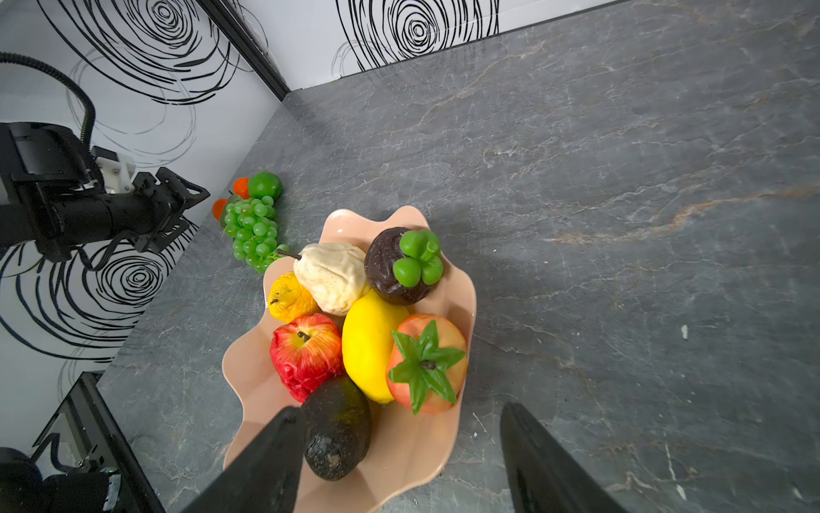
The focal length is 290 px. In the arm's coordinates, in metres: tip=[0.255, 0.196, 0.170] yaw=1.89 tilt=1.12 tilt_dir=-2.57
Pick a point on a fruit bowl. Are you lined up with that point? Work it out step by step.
Fruit bowl: at (411, 442)
Going straight down, the gripper lands at: (494, 441)
Error right in the picture ≈ -0.052 m
Error up in the picture ≈ -0.001 m
Picture right, in the arm's axes = (cos(yaw), sin(yaw)) = (cos(1.89), sin(1.89)) = (-0.314, 0.949)
Picture up, in the arm's axes = (-sin(yaw), cos(yaw)) = (-0.949, -0.314)
Move = error right * picture right + error up * picture up = -0.052 * (-0.314, 0.949) + (-0.001) * (-0.949, -0.314) = (0.017, -0.049) m
New position = tip + move = (0.255, 0.196) + (0.017, -0.049) = (0.272, 0.147) m
Distance to move = sqrt(0.017^2 + (-0.049)^2) = 0.052 m
Lined up (within 0.02 m)? 0.052 >= 0.02, so no
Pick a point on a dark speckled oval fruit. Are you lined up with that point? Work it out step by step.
Dark speckled oval fruit: at (385, 252)
Going straight down, the gripper lands at: (494, 441)
Error right in the picture ≈ -0.042 m
Error up in the picture ≈ 0.114 m
Picture right, in the arm's axes = (cos(yaw), sin(yaw)) = (cos(1.89), sin(1.89)) = (-0.314, 0.949)
Picture up, in the arm's axes = (-sin(yaw), cos(yaw)) = (-0.949, -0.314)
Move = error right * picture right + error up * picture up = -0.042 * (-0.314, 0.949) + 0.114 * (-0.949, -0.314) = (-0.095, -0.076) m
New position = tip + move = (0.255, 0.196) + (-0.095, -0.076) = (0.160, 0.120) m
Distance to move = sqrt((-0.095)^2 + (-0.076)^2) = 0.122 m
Lined up (within 0.02 m)? 0.122 >= 0.02, so no
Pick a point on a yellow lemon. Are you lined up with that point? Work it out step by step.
Yellow lemon: at (374, 317)
Going straight down, the gripper lands at: (494, 441)
Error right in the picture ≈ -0.068 m
Error up in the picture ≈ 0.079 m
Picture right, in the arm's axes = (cos(yaw), sin(yaw)) = (cos(1.89), sin(1.89)) = (-0.314, 0.949)
Picture up, in the arm's axes = (-sin(yaw), cos(yaw)) = (-0.949, -0.314)
Move = error right * picture right + error up * picture up = -0.068 * (-0.314, 0.949) + 0.079 * (-0.949, -0.314) = (-0.054, -0.089) m
New position = tip + move = (0.255, 0.196) + (-0.054, -0.089) = (0.201, 0.107) m
Distance to move = sqrt((-0.054)^2 + (-0.089)^2) = 0.104 m
Lined up (within 0.02 m)? 0.104 >= 0.02, so no
